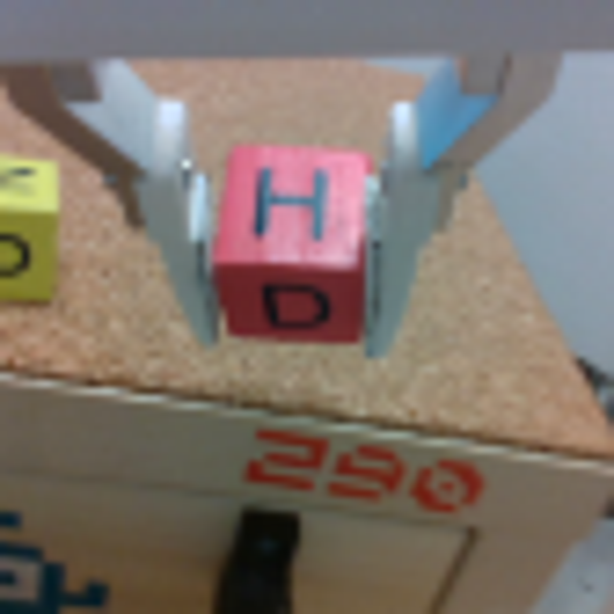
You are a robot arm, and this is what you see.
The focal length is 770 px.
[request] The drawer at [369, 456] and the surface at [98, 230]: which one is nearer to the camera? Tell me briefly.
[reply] The drawer at [369, 456] sits closer.
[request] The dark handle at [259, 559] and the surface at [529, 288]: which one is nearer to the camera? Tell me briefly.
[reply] The dark handle at [259, 559] sits closer.
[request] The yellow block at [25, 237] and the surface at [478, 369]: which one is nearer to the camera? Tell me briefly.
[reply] The yellow block at [25, 237] sits closer.
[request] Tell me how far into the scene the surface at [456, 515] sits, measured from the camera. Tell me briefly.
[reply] 266 mm, roughly.
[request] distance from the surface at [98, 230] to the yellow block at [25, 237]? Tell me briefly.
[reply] Just about 60 mm.
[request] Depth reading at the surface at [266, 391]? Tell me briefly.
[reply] I'd say 239 mm.
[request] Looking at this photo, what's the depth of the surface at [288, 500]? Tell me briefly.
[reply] 257 mm.
